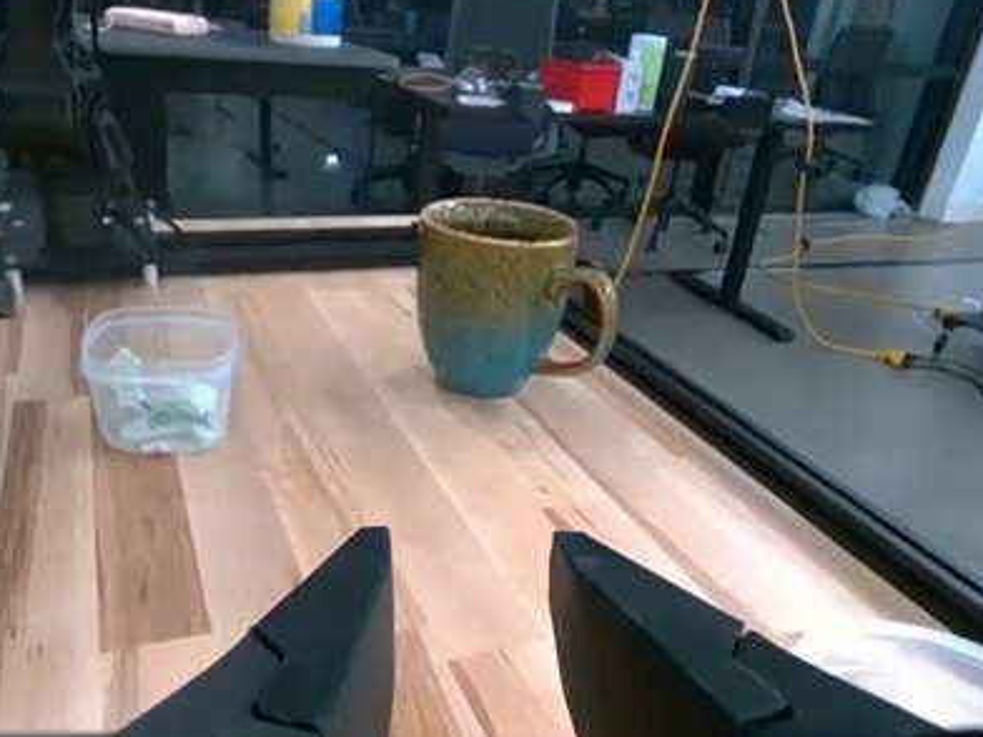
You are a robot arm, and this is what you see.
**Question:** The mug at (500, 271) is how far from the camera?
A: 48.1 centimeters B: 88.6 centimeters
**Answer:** A

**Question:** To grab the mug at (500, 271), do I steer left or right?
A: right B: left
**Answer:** A

